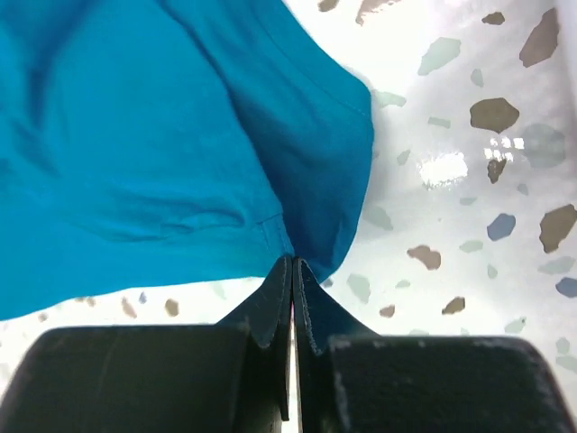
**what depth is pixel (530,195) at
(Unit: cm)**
17 cm

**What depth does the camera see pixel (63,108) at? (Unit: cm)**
21 cm

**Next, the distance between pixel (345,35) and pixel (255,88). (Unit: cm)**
5 cm

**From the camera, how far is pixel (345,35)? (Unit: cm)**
17 cm

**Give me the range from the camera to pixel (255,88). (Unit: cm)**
19 cm

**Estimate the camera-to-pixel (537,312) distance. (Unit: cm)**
20 cm

